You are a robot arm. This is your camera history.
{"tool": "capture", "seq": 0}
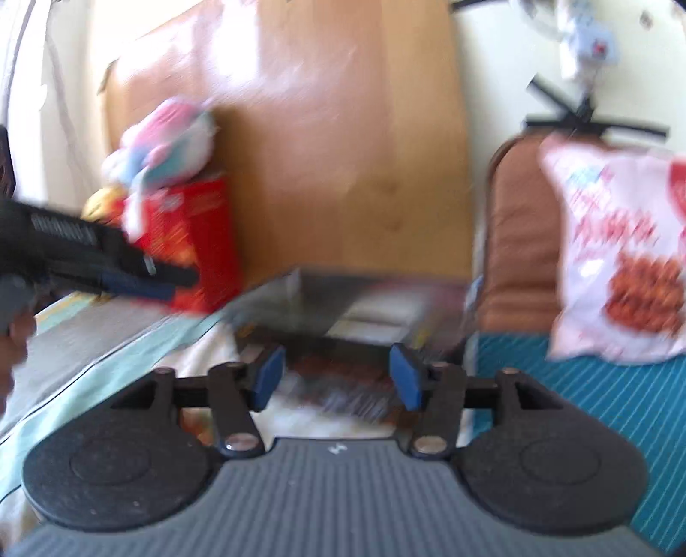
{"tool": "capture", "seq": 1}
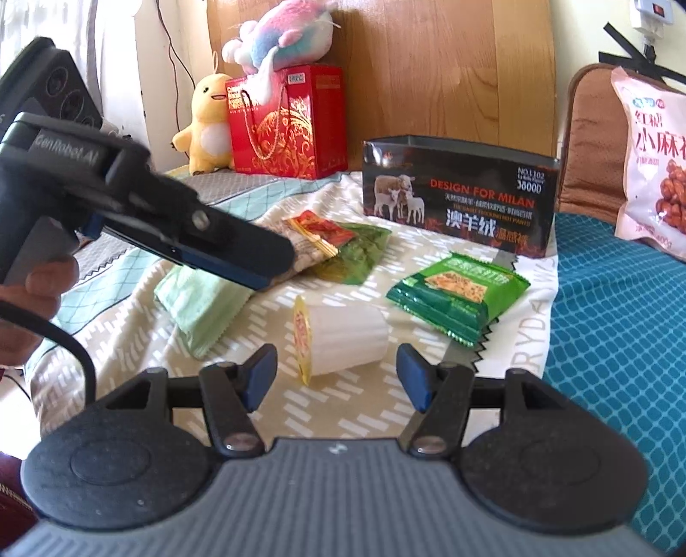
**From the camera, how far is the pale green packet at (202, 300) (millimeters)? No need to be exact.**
about 194 mm

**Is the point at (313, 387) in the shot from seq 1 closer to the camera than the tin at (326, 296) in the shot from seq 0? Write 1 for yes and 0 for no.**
1

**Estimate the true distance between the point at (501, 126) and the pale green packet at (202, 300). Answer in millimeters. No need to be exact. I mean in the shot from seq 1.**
about 459 mm

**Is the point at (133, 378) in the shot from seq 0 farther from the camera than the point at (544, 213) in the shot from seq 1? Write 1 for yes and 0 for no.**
1

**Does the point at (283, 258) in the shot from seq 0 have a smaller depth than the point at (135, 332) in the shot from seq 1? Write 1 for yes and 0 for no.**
0

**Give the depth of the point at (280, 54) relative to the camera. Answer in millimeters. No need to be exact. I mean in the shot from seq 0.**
about 367 mm

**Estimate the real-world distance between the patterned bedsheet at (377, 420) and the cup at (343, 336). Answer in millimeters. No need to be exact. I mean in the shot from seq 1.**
about 44 mm

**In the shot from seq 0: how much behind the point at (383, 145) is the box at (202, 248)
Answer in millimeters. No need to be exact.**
about 73 mm

